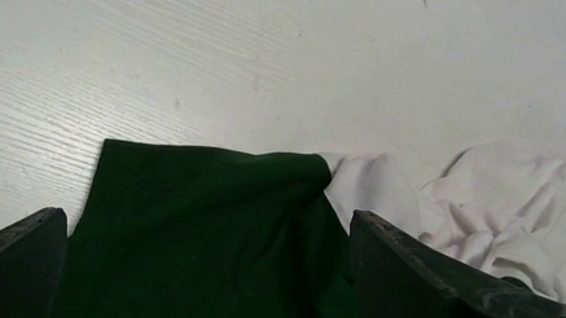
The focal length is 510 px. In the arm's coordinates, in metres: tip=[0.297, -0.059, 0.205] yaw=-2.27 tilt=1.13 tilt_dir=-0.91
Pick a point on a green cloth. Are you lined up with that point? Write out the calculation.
Green cloth: pixel (209, 297)
Going straight down, the gripper lands at: (96, 244)
Error right in the picture ~ 0.076 m
Error up in the picture ~ -0.034 m
Picture right, in the arm's axes = (cos(yaw), sin(yaw)) = (cos(-2.27), sin(-2.27)) = (-0.644, -0.765)
Picture up, in the arm's axes = (-sin(yaw), cos(yaw)) = (0.765, -0.644)
Move = error right * picture right + error up * picture up = 0.076 * (-0.644, -0.765) + (-0.034) * (0.765, -0.644) = (-0.075, -0.036) m
Goal = tip + move = (0.297, -0.059) + (-0.075, -0.036) = (0.222, -0.095) m
Distance to move = sqrt((-0.075)**2 + (-0.036)**2) = 0.083 m
Lined up (within 0.02 m)? 0.083 >= 0.02, so no
